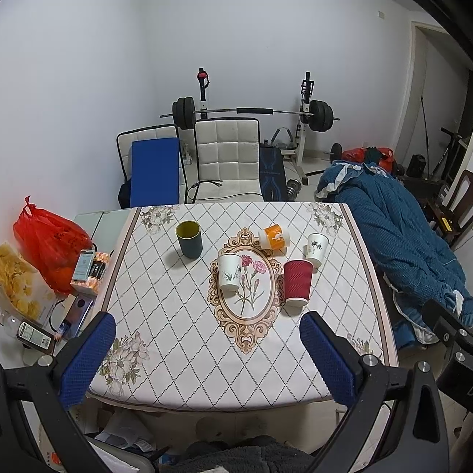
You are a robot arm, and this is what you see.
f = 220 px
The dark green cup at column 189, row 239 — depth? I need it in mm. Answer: It's about 624 mm away.
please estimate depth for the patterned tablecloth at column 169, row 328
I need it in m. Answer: It's 0.570 m away.
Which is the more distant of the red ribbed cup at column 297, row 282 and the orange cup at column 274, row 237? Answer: The farther one is the orange cup.
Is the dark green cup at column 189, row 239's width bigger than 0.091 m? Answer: No
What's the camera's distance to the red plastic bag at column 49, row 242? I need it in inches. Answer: About 23.3 in.
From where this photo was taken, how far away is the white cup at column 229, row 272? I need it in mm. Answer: The white cup at column 229, row 272 sits about 595 mm away.
